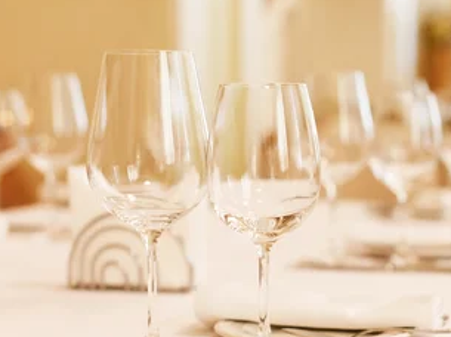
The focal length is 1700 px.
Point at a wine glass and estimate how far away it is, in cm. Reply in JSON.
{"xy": [150, 163], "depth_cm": 121.3}
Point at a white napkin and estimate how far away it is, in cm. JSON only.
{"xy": [320, 308], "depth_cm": 132.6}
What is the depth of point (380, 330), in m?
1.314
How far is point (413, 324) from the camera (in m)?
1.314
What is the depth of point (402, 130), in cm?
181.1
